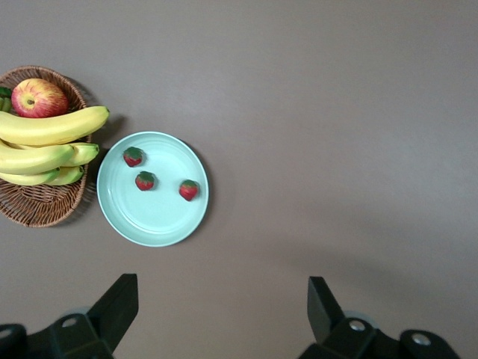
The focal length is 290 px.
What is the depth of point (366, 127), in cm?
46.9
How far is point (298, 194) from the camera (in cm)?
49.4
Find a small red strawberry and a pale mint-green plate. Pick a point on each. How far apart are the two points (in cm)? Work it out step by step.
Small red strawberry: pixel (188, 188), depth ≈ 47.4 cm
Pale mint-green plate: pixel (154, 217), depth ≈ 52.0 cm
Gap in the image plane ≈ 8.6 cm
Depth gap = 52.0 - 47.4 = 4.6 cm
Total distance = sqrt(gap in the image plane^2 + depth gap^2) = sqrt(8.6^2 + 4.6^2) = 9.8 cm
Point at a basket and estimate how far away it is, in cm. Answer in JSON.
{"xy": [40, 206], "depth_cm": 53.2}
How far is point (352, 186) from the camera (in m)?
0.483
